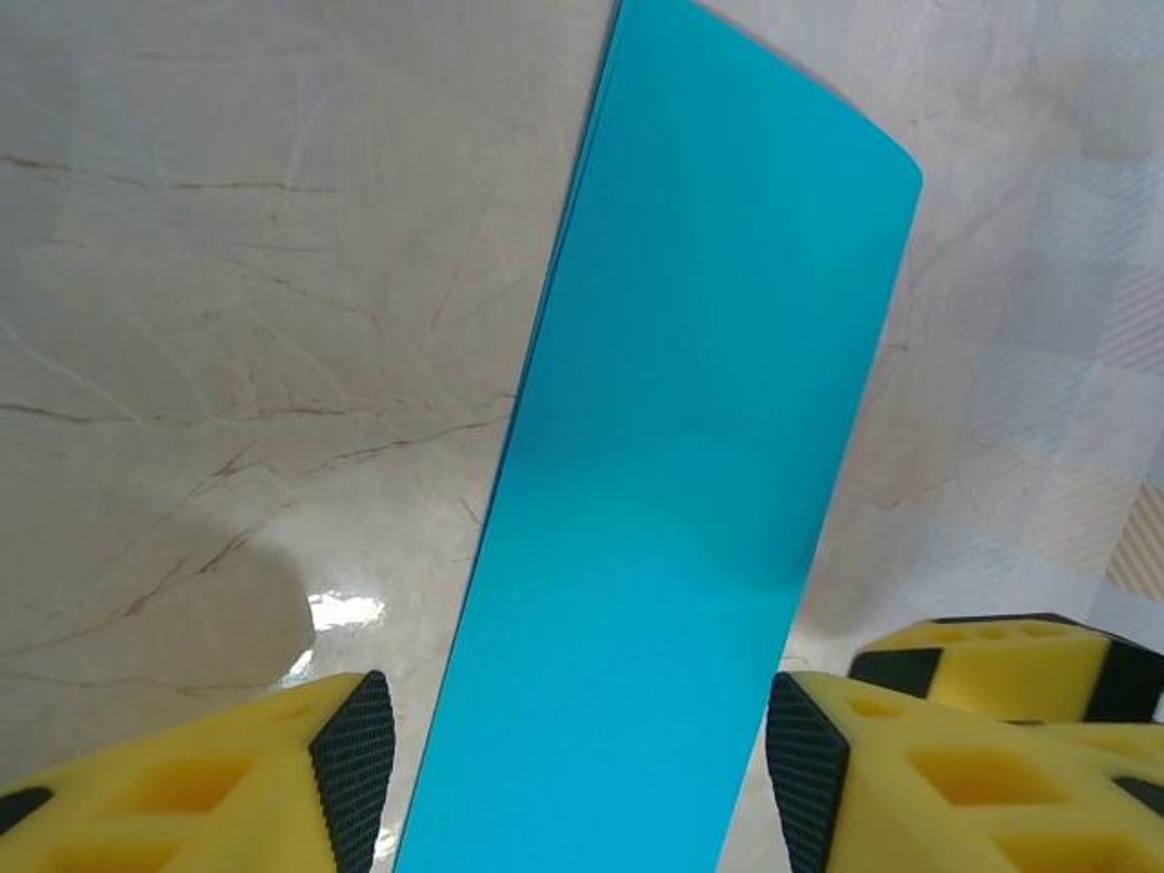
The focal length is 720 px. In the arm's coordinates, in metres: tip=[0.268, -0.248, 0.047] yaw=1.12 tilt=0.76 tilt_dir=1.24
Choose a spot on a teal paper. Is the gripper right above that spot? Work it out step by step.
Teal paper: pixel (737, 219)
Going straight down, the gripper lands at: (449, 613)
Error right in the image ≈ 0.064 m
Error up in the image ≈ 0.056 m
Image right, in the arm's axes = (cos(yaw), sin(yaw)) = (cos(1.12), sin(1.12)) = (0.436, 0.900)
Image up, in the arm's axes = (-sin(yaw), cos(yaw)) = (-0.900, 0.436)
Move = error right * image right + error up * image up = 0.064 * (0.436, 0.900) + 0.056 * (-0.900, 0.436) = (-0.022, 0.082) m
New position = tip + move = (0.268, -0.248) + (-0.022, 0.082) = (0.246, -0.166) m
Length of the move = sqrt((-0.022)^2 + 0.082^2) = 0.085 m
Lined up (within 0.02 m)? 0.085 >= 0.02, so no
